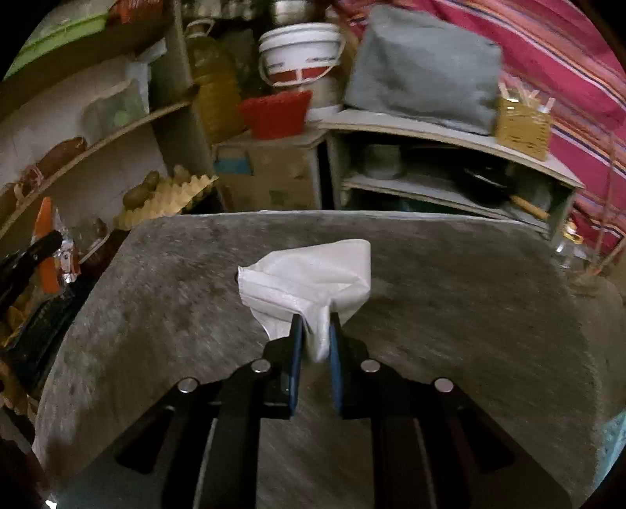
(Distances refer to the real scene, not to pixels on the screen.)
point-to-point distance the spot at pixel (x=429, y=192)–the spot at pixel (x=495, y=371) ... 60.6cm
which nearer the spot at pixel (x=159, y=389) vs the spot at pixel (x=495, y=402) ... the spot at pixel (x=495, y=402)
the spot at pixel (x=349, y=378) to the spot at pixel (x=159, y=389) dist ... 20.9cm
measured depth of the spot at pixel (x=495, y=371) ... 14.8cm
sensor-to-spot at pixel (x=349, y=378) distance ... 7.1cm
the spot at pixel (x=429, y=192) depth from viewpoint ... 64.6cm
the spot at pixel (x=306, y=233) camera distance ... 29.9cm
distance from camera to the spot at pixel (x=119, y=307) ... 24.6cm
